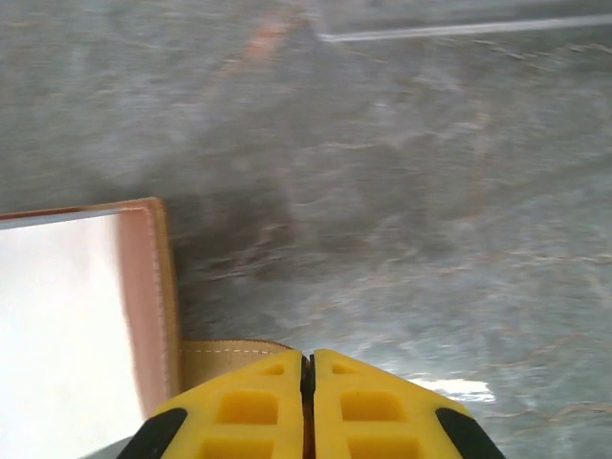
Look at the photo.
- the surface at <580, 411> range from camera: 135 millimeters
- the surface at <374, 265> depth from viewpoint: 144 millimeters
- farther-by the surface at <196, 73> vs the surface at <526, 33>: 25 millimeters
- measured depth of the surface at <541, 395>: 137 millimeters
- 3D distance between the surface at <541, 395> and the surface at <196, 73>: 181 millimeters
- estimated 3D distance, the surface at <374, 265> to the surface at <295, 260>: 31 millimeters
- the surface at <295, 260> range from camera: 150 millimeters
